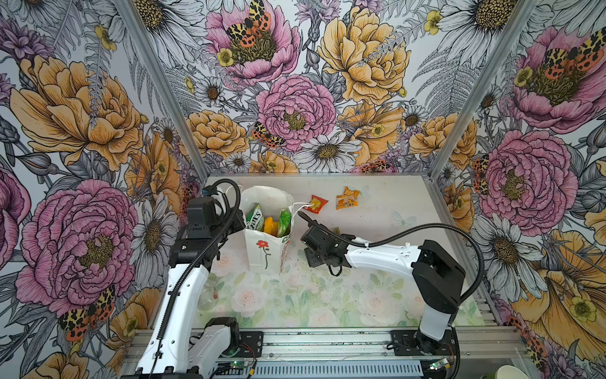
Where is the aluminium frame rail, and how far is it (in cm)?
(298, 343), 76.8 cm
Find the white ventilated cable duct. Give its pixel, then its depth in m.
(411, 367), 0.722 m
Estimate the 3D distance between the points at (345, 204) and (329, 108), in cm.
41.6
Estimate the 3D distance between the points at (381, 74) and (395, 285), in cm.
78.4
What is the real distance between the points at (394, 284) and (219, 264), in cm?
65.9
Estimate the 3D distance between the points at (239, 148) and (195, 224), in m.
0.681
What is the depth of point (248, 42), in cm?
81.1
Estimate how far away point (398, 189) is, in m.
1.175
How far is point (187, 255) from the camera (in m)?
0.491
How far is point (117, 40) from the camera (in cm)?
69.7
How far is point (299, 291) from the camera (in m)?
0.860
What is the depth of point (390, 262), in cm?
52.9
